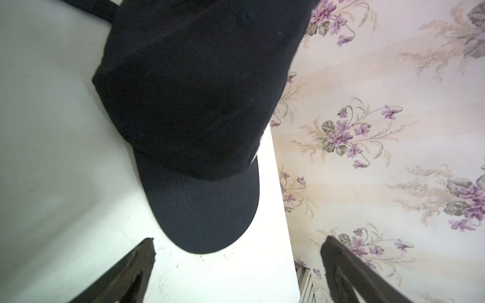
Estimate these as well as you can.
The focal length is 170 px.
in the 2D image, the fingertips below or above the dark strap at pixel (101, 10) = below
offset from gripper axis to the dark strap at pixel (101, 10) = left: 10 cm / up: 12 cm
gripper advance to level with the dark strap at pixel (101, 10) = 9 cm
